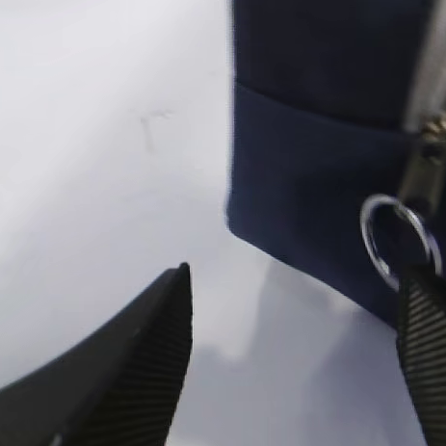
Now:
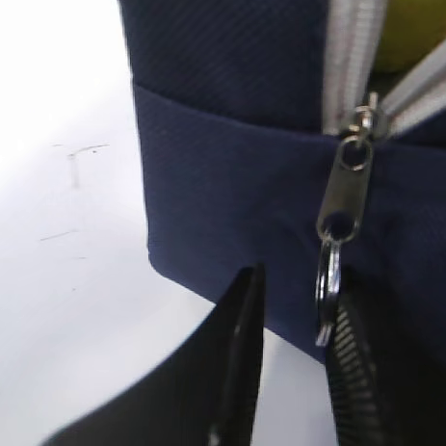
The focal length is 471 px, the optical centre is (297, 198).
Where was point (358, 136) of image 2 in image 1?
[437, 135]
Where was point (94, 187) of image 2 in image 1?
[168, 151]
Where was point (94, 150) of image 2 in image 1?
[165, 115]
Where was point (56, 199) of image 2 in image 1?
[134, 162]
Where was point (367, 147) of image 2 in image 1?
[445, 145]
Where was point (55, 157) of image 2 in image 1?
[130, 121]
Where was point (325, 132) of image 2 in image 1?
[404, 129]
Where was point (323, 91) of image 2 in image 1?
[408, 97]
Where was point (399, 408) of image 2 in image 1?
on the gripper
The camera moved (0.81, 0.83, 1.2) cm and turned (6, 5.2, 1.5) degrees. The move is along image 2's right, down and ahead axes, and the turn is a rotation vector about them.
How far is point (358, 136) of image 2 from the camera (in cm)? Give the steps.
Same point in image 1: (437, 135)
Lens distortion: small
Corrected for the turn = (437, 135) rotated by (-6, -5.2, -1.5) degrees = (390, 183)
Shift in y = 183 - 136 = 47 px
Pixels from centre = 183 - 198 = -15 px
Depth = (focal length * move down - pixels from centre * move ahead) / shift = (471 * 0.83 - (-15) * 1.2) / 47 = (390.93 - (-18)) / 47 = 408.93 / 47 = 8.7 cm
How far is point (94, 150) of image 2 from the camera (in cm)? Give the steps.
Same point in image 1: (165, 115)
Lens distortion: small
Corrected for the turn = (165, 115) rotated by (-6, -5.2, -1.5) degrees = (118, 167)
Shift in x = 118 - 94 = 24 px
Pixels from centre = 118 - 297 = -179 px
Depth = (focal length * move right - pixels from centre * move ahead) / shift = (471 * 0.81 - (-179) * 1.2) / 24 = (381.51 - (-214.8)) / 24 = 596.31 / 24 = 24.8 cm
